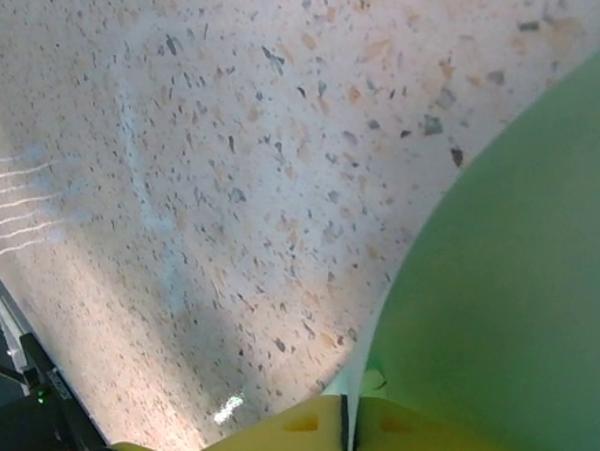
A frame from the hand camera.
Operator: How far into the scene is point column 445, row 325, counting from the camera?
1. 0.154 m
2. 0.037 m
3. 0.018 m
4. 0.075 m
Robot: 4. 0.075 m
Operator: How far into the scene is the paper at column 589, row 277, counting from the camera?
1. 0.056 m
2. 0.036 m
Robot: 1. 0.056 m
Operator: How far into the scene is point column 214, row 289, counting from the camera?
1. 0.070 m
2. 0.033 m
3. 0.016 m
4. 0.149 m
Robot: 4. 0.149 m
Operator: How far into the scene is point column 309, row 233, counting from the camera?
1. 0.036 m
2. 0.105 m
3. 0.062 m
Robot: 2. 0.105 m
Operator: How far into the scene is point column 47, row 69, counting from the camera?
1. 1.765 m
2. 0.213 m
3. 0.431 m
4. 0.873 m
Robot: 2. 0.213 m
